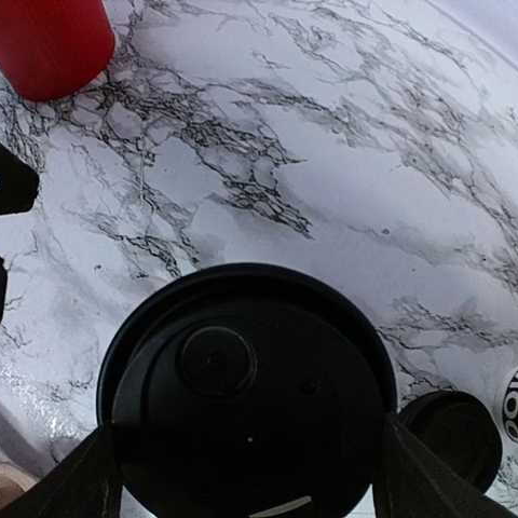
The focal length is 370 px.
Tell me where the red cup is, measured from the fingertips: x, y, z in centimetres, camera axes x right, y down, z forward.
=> (-14.4, -20.6, 12.5)
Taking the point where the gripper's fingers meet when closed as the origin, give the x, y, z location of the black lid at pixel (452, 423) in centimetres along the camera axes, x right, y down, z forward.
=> (13.1, 5.4, 10.0)
